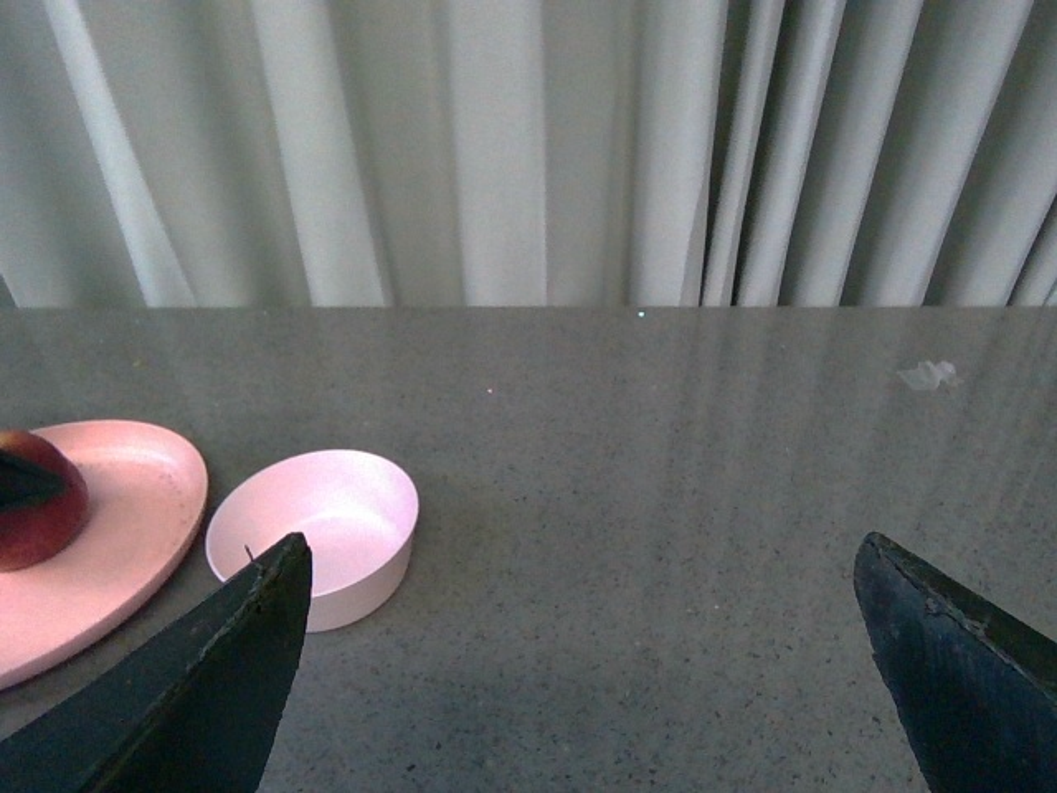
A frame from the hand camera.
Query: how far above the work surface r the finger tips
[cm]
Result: about 23.3 cm
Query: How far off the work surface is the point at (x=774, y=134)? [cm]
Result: about 18.5 cm
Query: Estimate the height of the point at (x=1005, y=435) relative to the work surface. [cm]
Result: about 0.0 cm
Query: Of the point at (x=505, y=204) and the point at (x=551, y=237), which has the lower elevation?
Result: the point at (x=551, y=237)
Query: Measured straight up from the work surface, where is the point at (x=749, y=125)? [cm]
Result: about 19.3 cm
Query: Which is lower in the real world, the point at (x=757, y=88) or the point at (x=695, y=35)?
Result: the point at (x=757, y=88)
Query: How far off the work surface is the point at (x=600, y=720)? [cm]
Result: about 0.0 cm
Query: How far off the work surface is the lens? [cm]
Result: about 30.7 cm
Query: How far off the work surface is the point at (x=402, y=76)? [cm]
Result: about 23.0 cm
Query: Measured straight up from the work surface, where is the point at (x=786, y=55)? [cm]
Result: about 25.0 cm
